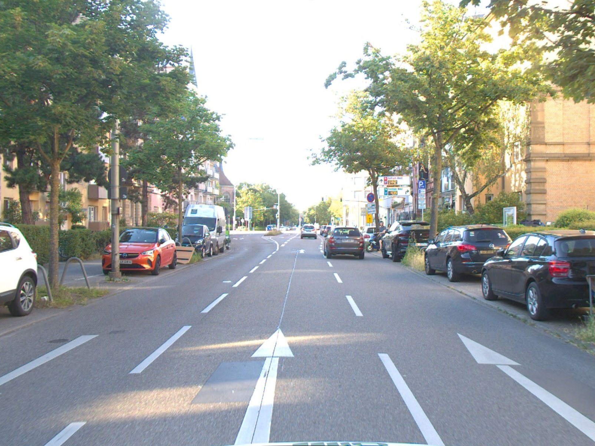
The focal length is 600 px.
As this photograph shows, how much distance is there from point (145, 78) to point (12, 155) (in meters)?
18.0

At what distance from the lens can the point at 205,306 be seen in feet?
38.3

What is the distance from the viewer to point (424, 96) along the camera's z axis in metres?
20.8

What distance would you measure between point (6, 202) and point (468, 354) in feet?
107

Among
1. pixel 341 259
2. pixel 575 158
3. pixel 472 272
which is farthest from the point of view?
pixel 575 158

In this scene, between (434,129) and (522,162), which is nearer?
(434,129)

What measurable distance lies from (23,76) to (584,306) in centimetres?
983

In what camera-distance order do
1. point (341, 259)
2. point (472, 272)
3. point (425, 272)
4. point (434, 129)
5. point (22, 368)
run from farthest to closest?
point (341, 259)
point (434, 129)
point (425, 272)
point (472, 272)
point (22, 368)

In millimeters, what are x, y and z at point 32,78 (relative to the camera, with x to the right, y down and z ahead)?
(-4644, -2418, 10610)

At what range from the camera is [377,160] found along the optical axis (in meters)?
34.8

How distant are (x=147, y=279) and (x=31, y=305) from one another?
7.29 m

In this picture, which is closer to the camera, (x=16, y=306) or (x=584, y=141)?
(x=16, y=306)

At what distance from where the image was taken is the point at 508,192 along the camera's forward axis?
128 ft

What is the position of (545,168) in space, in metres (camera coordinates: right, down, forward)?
(14.45, -3.05, 34.74)

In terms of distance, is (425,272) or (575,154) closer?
(425,272)

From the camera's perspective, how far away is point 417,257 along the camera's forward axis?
2182 centimetres

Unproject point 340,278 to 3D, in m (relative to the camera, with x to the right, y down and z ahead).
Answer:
(1.24, 1.52, 17.21)

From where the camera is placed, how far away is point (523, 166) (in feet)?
119

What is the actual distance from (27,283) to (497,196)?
34537mm

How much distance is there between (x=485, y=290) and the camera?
12.9m

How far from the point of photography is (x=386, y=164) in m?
36.1

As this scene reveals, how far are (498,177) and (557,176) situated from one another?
3.40m

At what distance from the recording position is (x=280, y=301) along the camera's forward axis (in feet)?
39.3
